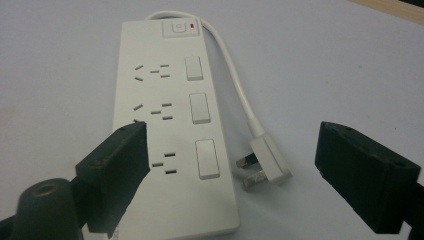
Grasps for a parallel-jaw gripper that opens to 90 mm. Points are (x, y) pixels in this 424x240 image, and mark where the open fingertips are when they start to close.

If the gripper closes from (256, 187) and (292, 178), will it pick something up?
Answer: No

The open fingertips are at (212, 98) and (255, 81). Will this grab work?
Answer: Yes

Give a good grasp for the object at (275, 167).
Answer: [[219, 86], [247, 82]]

